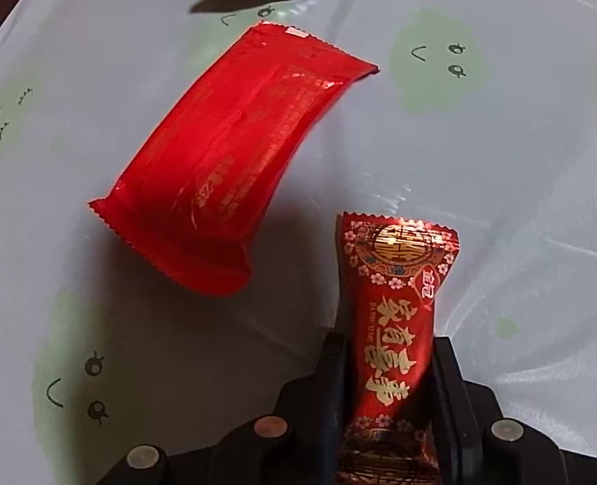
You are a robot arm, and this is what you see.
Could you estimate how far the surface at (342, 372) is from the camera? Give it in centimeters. 10.1
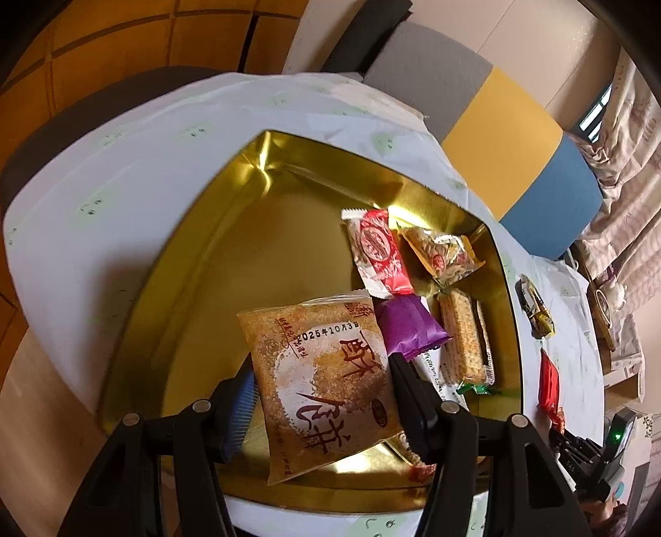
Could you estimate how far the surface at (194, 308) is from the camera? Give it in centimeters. 16.3
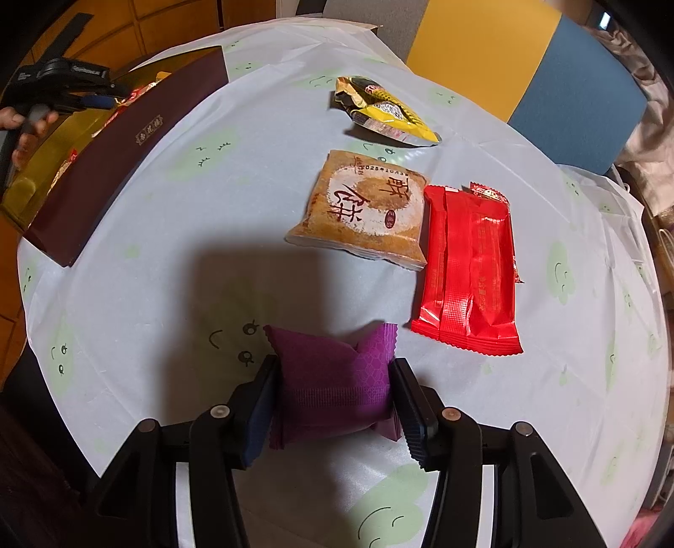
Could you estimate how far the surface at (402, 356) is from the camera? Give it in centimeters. 12.9
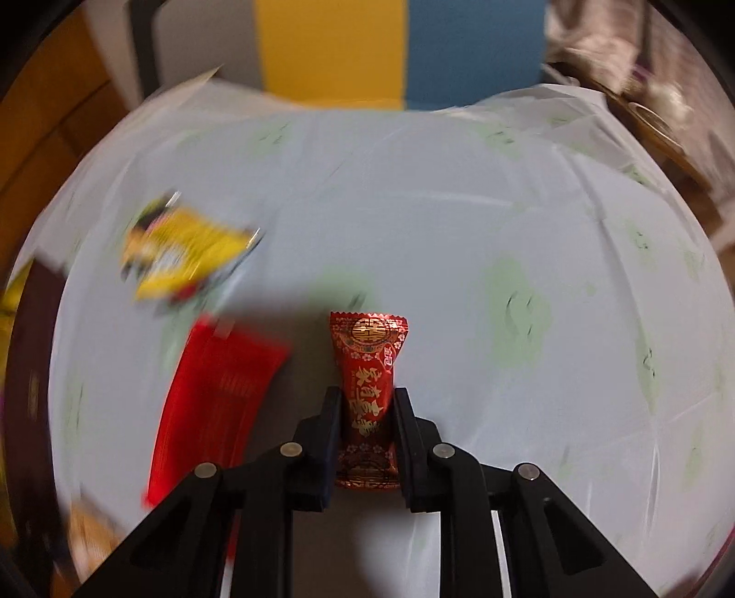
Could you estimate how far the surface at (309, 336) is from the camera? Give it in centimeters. 14.8
